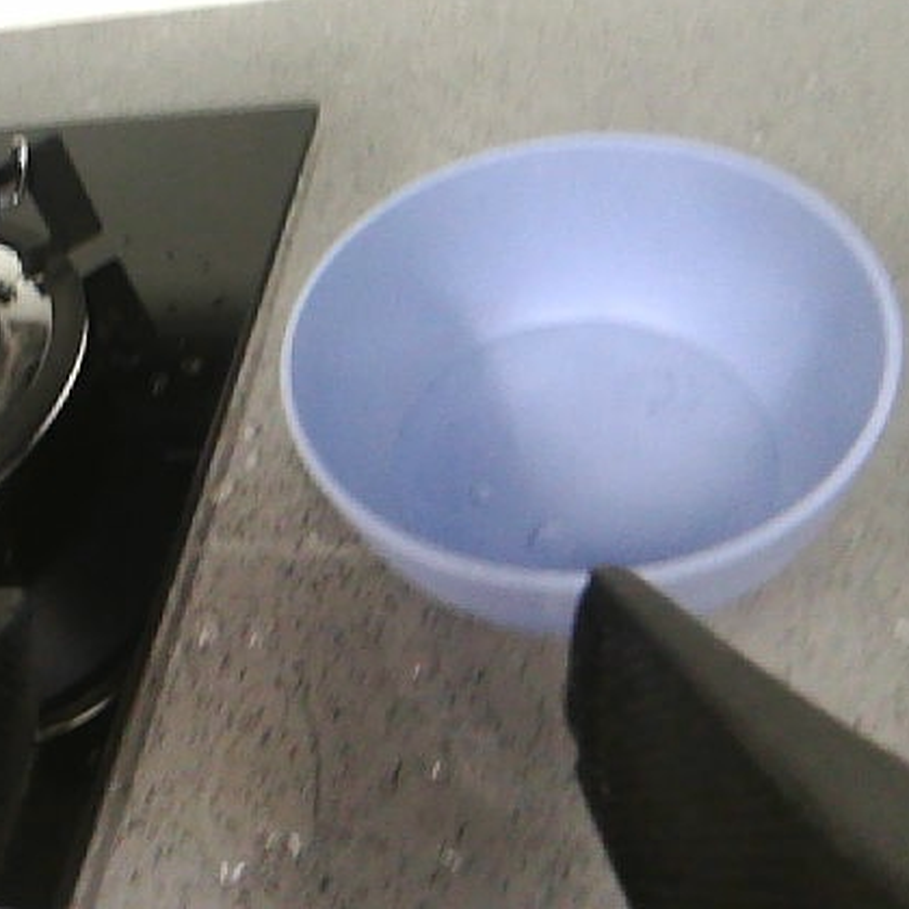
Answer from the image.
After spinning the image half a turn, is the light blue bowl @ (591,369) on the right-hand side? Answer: no
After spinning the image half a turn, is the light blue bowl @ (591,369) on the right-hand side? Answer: no
